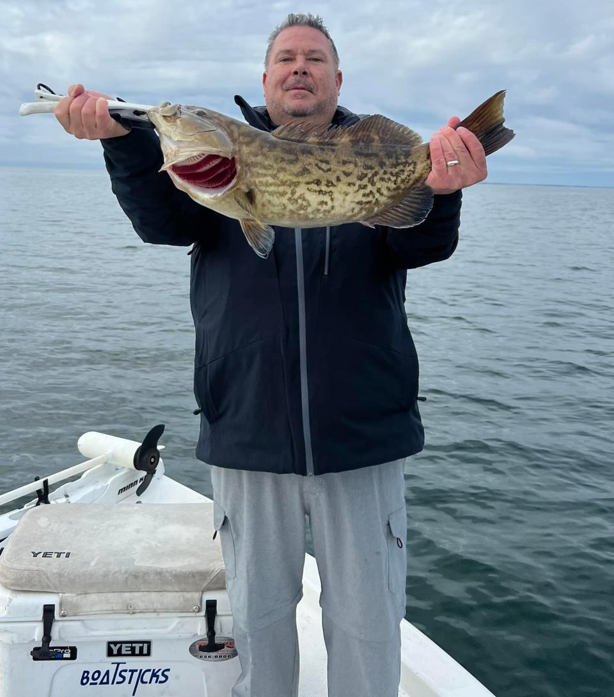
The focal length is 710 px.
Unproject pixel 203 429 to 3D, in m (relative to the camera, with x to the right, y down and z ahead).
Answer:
(-0.49, 0.38, 3.34)

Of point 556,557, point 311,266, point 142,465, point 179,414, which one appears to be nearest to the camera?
point 311,266

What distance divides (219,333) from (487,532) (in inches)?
212

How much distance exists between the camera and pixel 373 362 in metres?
3.13

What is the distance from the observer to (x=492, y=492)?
8.44 metres

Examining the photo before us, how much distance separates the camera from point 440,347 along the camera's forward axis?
1479 cm

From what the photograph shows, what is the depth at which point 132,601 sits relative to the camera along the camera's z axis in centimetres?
343

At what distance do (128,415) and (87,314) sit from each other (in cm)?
719

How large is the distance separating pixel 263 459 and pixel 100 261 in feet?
81.3

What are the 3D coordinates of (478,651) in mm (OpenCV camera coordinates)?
(1411, 2489, 5828)

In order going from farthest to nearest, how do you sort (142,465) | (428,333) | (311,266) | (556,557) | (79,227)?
(79,227)
(428,333)
(556,557)
(142,465)
(311,266)

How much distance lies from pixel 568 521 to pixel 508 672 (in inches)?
104

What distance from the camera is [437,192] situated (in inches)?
105

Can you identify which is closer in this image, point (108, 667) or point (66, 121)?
point (66, 121)

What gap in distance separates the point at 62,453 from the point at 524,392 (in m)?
7.32

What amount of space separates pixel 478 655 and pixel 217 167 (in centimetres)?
491

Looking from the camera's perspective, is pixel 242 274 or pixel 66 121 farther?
pixel 242 274

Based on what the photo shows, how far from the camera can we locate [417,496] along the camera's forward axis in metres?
8.29

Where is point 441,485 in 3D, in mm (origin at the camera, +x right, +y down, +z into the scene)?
(1627, 1650, 8570)

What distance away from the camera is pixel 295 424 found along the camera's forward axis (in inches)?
121

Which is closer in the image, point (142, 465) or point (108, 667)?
point (108, 667)

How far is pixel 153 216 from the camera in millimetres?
2961

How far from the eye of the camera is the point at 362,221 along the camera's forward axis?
2566mm
